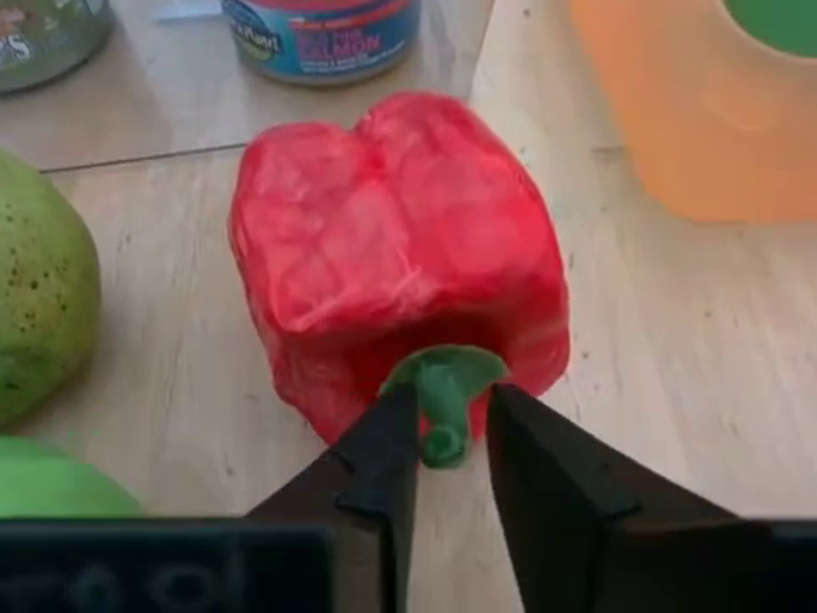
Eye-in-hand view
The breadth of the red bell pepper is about 5.7 centimetres.
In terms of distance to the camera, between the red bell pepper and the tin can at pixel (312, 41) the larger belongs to the tin can.
